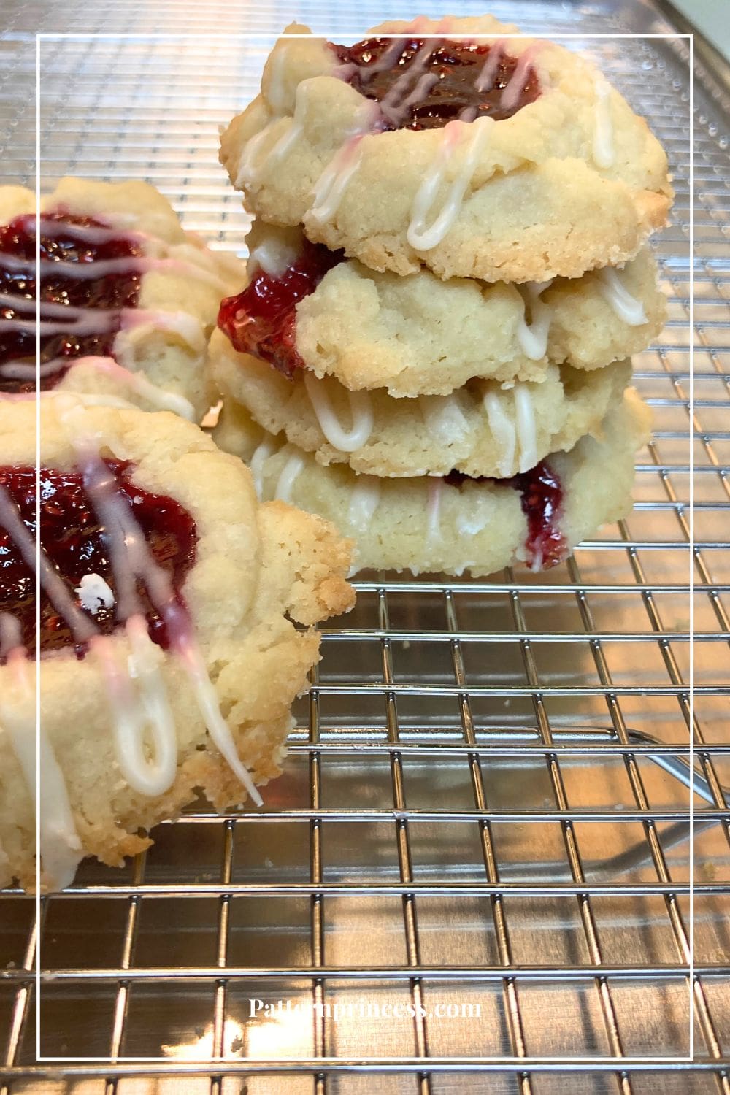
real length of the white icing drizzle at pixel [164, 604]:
4.9 cm
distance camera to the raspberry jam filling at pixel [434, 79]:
19.6 cm
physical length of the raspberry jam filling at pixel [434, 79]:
2.9 cm
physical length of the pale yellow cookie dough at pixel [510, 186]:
6.2 cm
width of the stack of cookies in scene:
6.2 cm
